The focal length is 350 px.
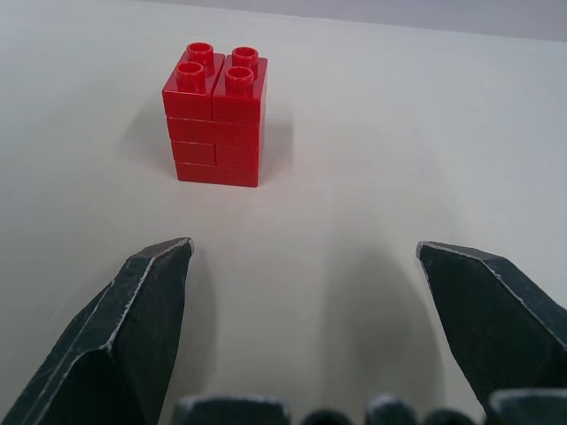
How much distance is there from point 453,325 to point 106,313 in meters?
0.075

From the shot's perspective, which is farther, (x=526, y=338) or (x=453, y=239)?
(x=453, y=239)

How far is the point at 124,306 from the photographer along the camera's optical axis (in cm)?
6.2

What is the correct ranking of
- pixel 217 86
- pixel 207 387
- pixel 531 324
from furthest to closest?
pixel 217 86 > pixel 207 387 > pixel 531 324

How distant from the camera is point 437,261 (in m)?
0.090

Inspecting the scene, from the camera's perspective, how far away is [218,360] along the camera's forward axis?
8.9cm

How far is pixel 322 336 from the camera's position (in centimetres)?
9.6

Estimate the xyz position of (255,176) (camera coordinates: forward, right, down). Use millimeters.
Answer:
(132, -9, -14)

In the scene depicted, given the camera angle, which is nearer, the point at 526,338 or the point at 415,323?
the point at 526,338

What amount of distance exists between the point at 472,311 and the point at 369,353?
3.0 centimetres

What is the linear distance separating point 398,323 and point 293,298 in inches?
1.19

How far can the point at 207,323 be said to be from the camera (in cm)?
9.6

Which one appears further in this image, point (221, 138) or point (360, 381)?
point (221, 138)

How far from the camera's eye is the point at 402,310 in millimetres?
102

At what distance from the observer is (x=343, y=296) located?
105mm

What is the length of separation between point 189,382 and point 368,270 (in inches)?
2.41

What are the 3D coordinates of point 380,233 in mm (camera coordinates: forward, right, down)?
(123, 35, 7)

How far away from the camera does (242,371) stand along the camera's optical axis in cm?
8.8

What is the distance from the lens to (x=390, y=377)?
9.0 centimetres

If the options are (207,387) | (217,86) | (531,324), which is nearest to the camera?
(531,324)

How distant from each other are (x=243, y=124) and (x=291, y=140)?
0.044 m

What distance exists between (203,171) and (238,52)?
0.044 meters

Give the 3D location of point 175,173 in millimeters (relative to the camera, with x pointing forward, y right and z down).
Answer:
(137, -41, -16)
